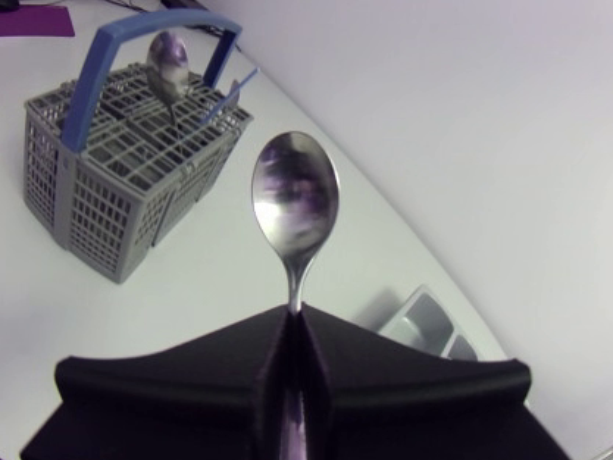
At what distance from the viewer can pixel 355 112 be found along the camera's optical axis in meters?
0.782

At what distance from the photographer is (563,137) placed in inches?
19.85

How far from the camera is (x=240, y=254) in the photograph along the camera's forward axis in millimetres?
392

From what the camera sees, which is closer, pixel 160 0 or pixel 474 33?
pixel 474 33

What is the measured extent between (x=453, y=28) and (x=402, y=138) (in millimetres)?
292

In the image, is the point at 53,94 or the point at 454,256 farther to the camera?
the point at 454,256

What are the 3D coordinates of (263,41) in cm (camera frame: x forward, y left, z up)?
(90.9, 12.9, 58.0)

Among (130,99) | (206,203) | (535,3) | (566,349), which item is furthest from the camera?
(566,349)

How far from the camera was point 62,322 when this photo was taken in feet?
0.709

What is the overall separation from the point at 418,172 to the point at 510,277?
0.314m

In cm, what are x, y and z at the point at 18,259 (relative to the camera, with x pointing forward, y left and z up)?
(21.8, 26.0, -2.8)

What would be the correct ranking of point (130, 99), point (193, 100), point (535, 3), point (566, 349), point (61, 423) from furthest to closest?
point (566, 349) > point (535, 3) > point (193, 100) > point (130, 99) > point (61, 423)

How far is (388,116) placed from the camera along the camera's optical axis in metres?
0.732

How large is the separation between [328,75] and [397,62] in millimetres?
194

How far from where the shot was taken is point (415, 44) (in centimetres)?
65.2

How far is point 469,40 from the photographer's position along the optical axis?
0.575 meters

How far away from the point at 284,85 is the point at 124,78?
672mm

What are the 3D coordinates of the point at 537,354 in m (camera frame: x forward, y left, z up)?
(0.591, -0.528, -0.287)

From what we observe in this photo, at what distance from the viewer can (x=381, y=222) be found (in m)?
0.667

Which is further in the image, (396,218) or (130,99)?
(396,218)

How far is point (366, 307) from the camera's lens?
459 mm

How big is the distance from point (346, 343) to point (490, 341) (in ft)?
2.291

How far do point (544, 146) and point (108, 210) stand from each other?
721 mm
